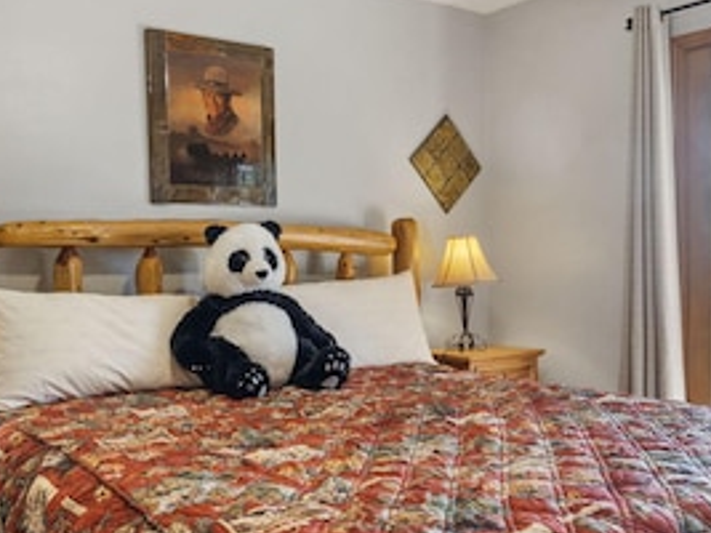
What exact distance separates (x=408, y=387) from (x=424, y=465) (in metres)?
1.01

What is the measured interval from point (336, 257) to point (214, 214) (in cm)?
66

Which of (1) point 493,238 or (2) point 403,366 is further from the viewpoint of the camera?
(1) point 493,238

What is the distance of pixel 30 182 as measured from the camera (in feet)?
9.30

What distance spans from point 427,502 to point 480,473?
23 cm

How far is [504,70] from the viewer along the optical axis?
14.1 ft

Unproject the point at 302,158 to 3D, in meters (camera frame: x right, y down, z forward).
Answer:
(-0.26, -0.50, 3.61)

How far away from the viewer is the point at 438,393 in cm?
246

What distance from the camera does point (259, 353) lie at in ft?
8.31

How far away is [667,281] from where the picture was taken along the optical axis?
340 centimetres

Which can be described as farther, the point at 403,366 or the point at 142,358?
the point at 403,366

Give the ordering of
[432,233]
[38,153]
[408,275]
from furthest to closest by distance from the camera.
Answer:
[432,233]
[408,275]
[38,153]

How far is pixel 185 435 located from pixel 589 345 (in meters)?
2.52

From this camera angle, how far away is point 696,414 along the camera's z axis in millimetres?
2120

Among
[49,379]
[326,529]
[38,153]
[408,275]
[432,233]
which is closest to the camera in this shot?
[326,529]

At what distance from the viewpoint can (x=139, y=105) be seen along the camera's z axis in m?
3.11

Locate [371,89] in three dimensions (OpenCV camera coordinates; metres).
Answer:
(0.07, -0.88, 3.88)

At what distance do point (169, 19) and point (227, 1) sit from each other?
308 mm

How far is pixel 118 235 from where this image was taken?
2876 millimetres

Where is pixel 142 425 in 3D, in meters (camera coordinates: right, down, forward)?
(-0.55, 0.41, 1.96)

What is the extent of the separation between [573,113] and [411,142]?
0.81 metres

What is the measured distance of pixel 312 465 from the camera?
1.59 m
